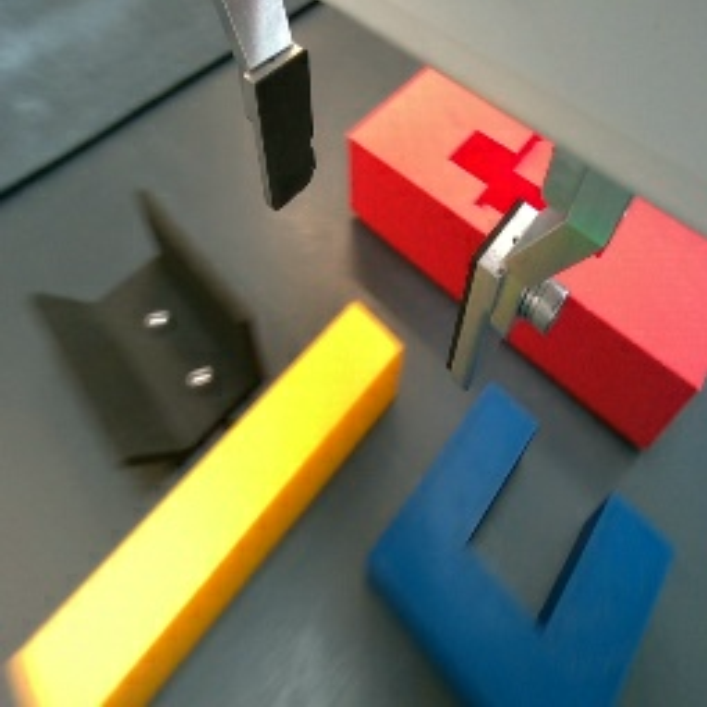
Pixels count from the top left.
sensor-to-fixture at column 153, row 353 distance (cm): 28
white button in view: N
